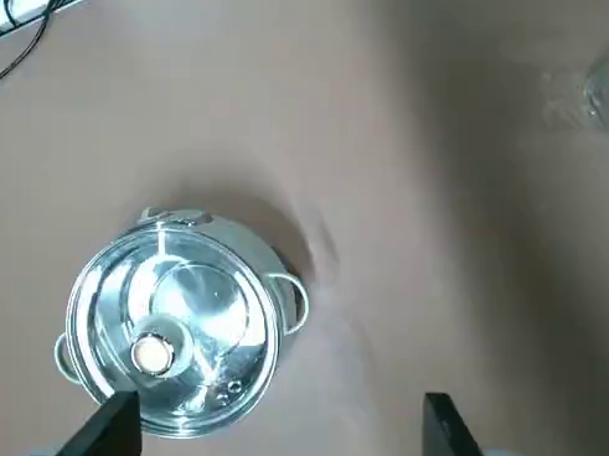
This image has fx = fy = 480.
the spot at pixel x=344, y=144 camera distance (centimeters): 62.5
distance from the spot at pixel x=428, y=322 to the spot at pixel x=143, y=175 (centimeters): 43.3
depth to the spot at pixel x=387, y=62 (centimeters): 60.9
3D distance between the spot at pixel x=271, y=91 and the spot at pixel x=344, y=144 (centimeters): 11.7
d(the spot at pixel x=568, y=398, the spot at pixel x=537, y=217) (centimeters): 24.7
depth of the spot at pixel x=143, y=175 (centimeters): 66.0
